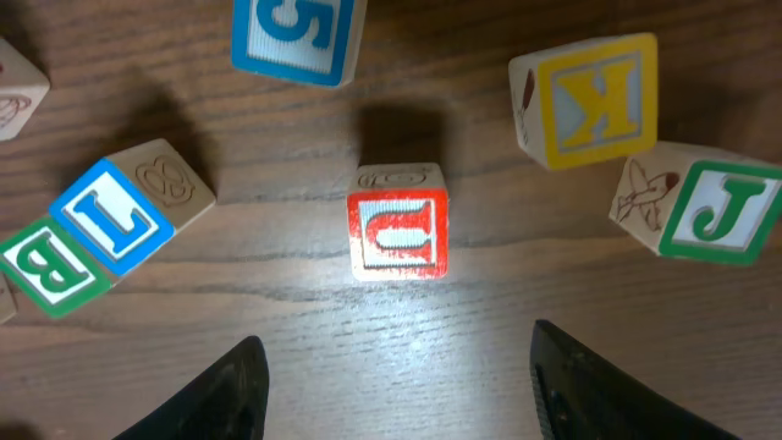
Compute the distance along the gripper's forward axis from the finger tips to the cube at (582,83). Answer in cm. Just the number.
3.6
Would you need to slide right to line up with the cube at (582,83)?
yes
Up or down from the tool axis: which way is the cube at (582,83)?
up
